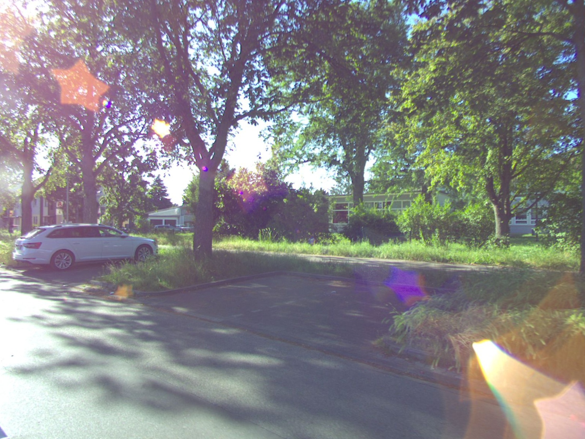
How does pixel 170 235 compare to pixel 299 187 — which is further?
pixel 170 235

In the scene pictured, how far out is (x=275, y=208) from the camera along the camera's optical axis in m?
21.3

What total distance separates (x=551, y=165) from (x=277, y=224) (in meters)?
12.3

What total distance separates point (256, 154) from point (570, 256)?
11071 millimetres

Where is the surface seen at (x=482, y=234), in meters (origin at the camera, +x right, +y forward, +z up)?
(7.63, 15.95, -0.59)

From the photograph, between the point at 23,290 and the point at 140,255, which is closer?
the point at 23,290

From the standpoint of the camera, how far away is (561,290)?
16.9ft

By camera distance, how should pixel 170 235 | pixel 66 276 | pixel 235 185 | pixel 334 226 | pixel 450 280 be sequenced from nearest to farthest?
1. pixel 450 280
2. pixel 66 276
3. pixel 334 226
4. pixel 235 185
5. pixel 170 235

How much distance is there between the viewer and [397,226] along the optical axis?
61.1 ft

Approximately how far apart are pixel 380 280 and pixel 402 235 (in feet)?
31.9

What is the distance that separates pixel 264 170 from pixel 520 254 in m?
13.3

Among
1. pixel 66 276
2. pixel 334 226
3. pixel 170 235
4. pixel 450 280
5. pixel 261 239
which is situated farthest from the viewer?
pixel 170 235

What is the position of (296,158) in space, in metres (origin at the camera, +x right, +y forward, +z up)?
(0.37, 37.48, 5.74)

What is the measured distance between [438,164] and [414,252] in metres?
5.84

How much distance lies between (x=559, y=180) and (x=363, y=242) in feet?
27.6

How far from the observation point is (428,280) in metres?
9.18

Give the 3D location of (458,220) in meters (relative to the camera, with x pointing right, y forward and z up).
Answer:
(6.86, 16.39, -0.05)

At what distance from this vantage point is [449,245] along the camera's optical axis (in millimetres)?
15612

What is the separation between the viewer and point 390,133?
33.7 ft

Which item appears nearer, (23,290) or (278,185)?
(23,290)

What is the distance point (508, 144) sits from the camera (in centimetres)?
1399

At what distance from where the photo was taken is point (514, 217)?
1449 cm

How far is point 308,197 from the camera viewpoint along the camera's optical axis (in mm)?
19864
